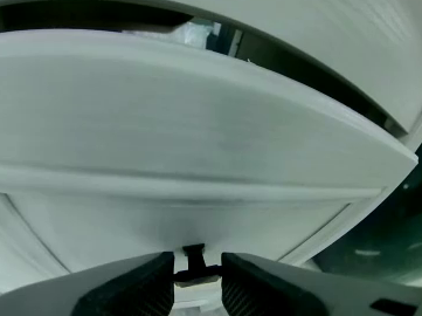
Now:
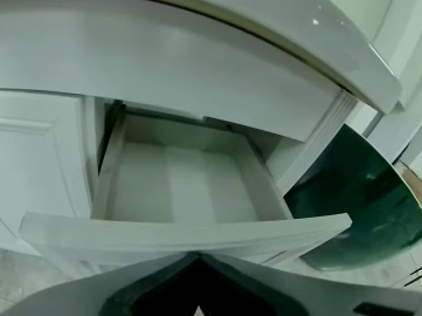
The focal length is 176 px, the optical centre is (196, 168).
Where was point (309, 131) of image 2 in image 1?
[418, 111]
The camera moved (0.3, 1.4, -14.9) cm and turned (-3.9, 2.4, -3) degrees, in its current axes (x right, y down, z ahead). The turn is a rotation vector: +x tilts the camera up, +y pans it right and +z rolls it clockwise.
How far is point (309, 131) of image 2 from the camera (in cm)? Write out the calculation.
In image 1: (418, 111)
Lens distortion: too large to triangulate
Depth by eye: about 22.6 cm
